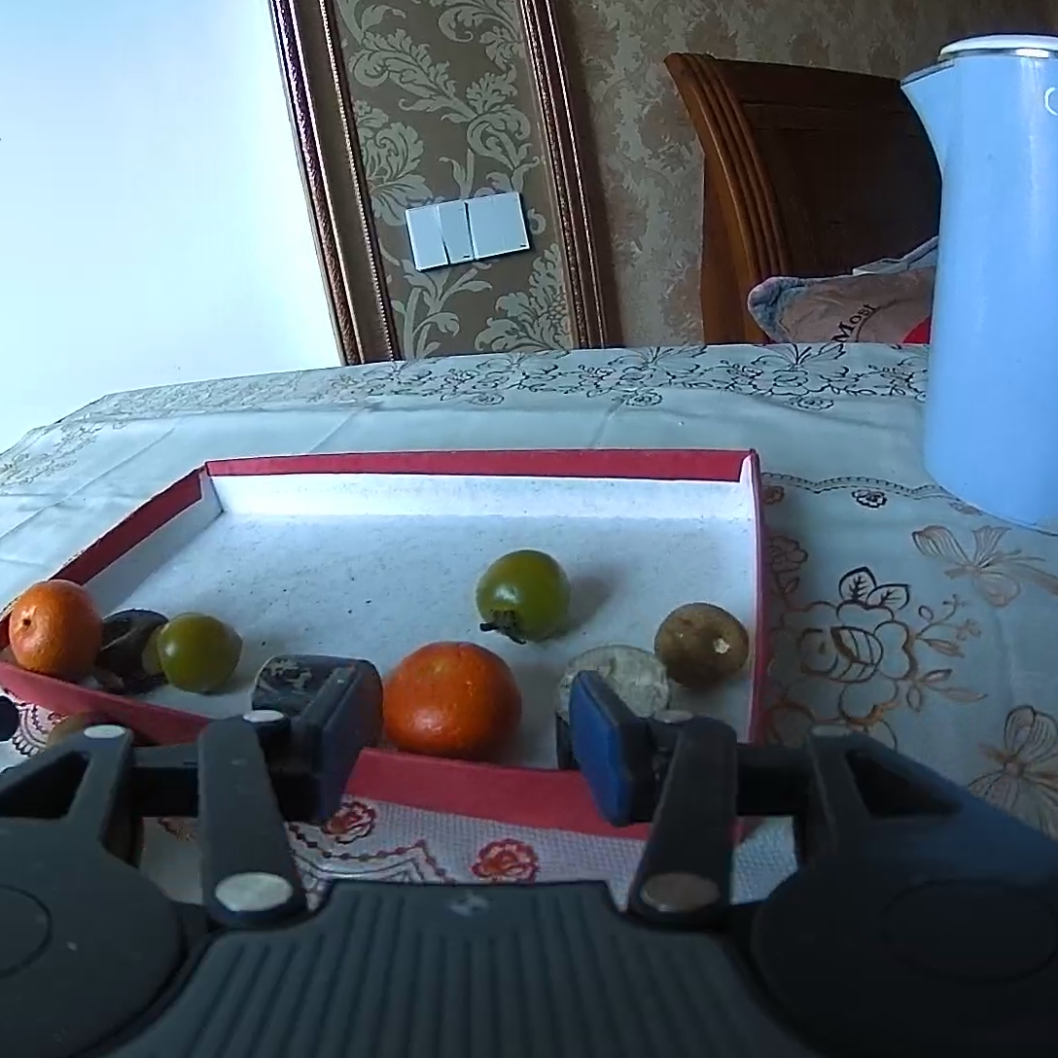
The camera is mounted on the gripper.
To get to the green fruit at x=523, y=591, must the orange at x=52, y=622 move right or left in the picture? Right.
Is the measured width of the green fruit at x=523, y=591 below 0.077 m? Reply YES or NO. YES.
